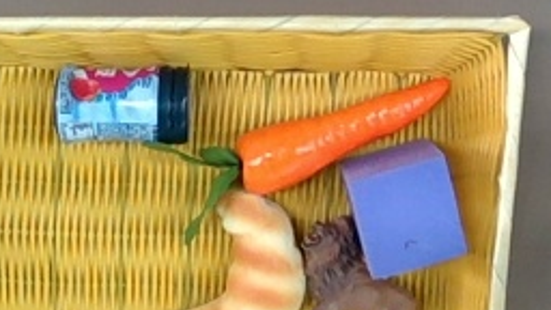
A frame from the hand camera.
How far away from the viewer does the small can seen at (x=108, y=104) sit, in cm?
49.4
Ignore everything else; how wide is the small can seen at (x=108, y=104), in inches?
1.6
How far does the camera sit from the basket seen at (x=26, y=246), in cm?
55.2
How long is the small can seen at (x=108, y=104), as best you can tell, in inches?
3.1
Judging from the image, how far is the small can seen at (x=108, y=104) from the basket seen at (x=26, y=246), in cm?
13.1
